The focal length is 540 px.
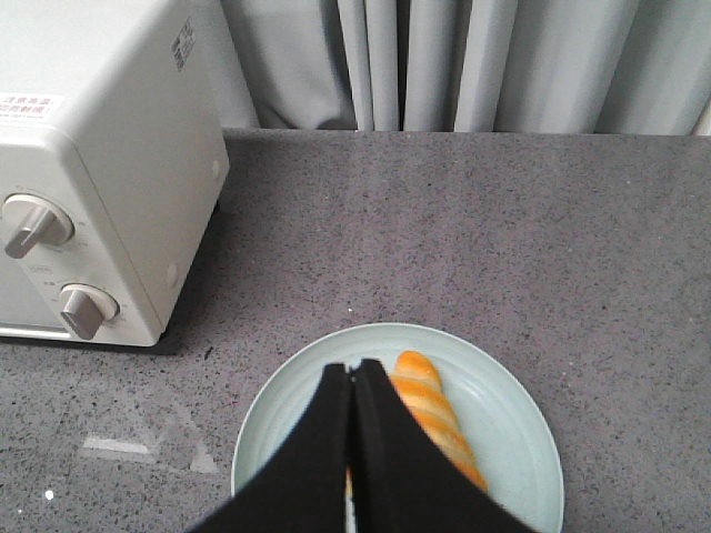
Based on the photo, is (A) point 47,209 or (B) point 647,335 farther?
(B) point 647,335

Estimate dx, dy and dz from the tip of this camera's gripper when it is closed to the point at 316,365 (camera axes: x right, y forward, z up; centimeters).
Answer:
(-3.2, 27.5, -4.8)

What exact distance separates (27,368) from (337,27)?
412mm

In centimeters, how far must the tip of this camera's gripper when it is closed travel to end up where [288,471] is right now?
4.5

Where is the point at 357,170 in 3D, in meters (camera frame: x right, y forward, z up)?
(-0.003, 0.559, 0.087)

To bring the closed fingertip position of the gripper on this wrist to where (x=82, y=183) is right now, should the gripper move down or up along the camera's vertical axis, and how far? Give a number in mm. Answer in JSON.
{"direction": "up", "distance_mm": 69}

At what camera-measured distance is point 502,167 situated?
558 mm

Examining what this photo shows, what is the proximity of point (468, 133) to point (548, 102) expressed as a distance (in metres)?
0.088

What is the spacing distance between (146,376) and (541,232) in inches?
13.85

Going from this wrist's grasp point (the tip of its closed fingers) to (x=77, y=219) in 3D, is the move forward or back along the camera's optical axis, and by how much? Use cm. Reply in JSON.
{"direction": "forward", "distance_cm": 17.7}

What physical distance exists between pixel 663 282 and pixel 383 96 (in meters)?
0.321

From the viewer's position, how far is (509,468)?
1.139 ft

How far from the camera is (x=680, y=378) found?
0.394 meters

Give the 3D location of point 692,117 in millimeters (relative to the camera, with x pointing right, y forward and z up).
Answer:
(354, 583, 147)

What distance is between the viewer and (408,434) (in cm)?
8.4

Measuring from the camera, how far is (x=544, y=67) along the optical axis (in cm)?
55.6

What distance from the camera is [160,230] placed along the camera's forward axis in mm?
372

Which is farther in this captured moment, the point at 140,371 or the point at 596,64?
the point at 596,64

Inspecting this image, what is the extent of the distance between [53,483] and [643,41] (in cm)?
61.6

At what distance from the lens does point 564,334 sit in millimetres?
420

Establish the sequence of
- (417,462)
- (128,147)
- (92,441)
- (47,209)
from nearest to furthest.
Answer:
(417,462)
(47,209)
(128,147)
(92,441)

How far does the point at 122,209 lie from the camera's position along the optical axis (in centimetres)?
32.1

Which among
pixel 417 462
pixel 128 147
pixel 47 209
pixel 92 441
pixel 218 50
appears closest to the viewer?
pixel 417 462

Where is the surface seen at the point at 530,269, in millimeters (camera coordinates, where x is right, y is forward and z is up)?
(145, 464, -12)

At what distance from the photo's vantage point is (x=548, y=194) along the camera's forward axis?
528mm

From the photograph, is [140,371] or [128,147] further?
[140,371]

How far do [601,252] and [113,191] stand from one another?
1.271 ft
